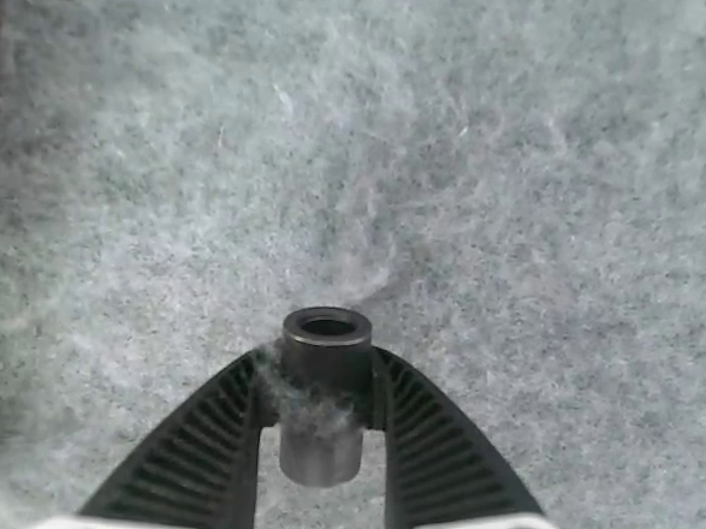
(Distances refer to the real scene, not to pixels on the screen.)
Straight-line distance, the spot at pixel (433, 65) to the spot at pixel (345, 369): 8.5 cm.
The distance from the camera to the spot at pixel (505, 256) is 15.3 cm.
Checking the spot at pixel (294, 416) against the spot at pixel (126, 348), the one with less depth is the spot at pixel (294, 416).
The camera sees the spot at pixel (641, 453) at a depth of 16.1 cm.
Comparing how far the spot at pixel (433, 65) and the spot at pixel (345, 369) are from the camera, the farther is the spot at pixel (433, 65).
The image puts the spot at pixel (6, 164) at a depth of 15.4 cm.
